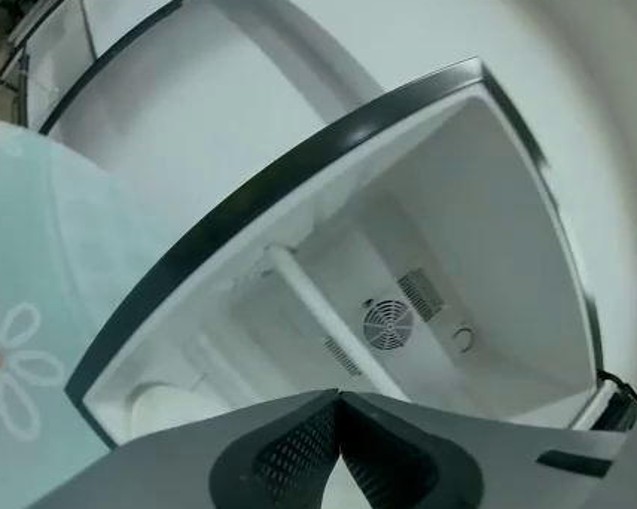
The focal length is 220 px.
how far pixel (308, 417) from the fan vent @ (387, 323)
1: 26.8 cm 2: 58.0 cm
1: 26.8 cm
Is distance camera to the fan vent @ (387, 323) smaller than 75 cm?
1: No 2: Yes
2: Yes
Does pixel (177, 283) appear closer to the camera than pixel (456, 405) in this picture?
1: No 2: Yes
2: Yes
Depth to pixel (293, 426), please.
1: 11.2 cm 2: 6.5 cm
2: 6.5 cm
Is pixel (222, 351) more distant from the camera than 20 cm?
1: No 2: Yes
2: Yes
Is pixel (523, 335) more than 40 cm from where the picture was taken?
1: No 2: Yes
1: No
